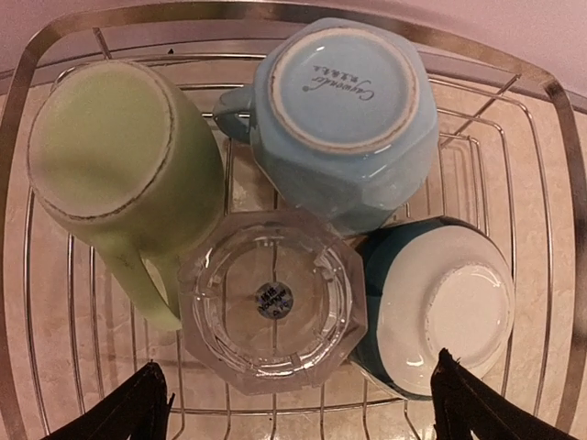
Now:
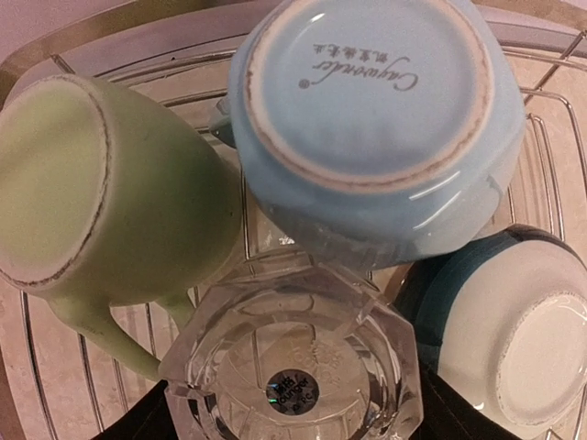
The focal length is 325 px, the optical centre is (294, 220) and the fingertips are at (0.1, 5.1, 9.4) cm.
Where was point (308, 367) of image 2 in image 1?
[286, 283]
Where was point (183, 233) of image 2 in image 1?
[199, 192]
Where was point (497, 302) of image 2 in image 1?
[425, 264]
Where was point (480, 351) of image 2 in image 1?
[412, 300]
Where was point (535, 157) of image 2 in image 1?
[469, 172]
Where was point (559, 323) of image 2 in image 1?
[475, 286]
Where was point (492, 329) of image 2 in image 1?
[422, 284]
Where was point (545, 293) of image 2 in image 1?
[464, 262]
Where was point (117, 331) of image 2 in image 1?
[142, 269]
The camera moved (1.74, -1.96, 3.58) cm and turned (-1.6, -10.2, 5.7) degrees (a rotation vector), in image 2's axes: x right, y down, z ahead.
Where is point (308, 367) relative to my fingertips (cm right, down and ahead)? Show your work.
In image 1: (286, 283)
Lens distortion: too large to triangulate
Depth ≈ 7.3 cm
Right of the camera ≈ 0.3 cm
Down from the camera ≈ 3.6 cm
From the fingertips = (right, down, depth) − fingertips = (0.3, 3.6, 7.3) − (0.1, 5.1, 9.4) = (0.2, -1.5, -2.1) cm
Between the fingers? no
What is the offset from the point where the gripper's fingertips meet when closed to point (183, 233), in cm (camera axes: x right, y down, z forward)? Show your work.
In image 1: (199, 192)
Lens distortion: small
Without the rotation = (199, 192) rotated by (1.6, 10.2, -5.7) degrees = (256, 190)
Shift in x = 256 − 183 = 73 px
Pixels from centre = 256 − 294 = -38 px
Depth = (focal length × move right − pixels from centre × move ahead) ÷ shift = (325 × 1.74 − (-38) × 3.58) ÷ 73 = (565.5 − (-136.04)) ÷ 73 = 701.54 ÷ 73 = 9.6 cm
Right of the camera = (x − centre x) × depth ÷ focal length = (183 − 294) × 9.6 ÷ 325 = -3.3 cm
Down from the camera = (y − centre y) × depth ÷ focal length = (233 − 220) × 9.6 ÷ 325 = 0.4 cm
From the fingertips = (right, down, depth) − fingertips = (-3.3, 0.4, 9.6) − (0.1, 5.1, 9.4) = (-3.4, -4.7, 0.2) cm
Between the fingers? no
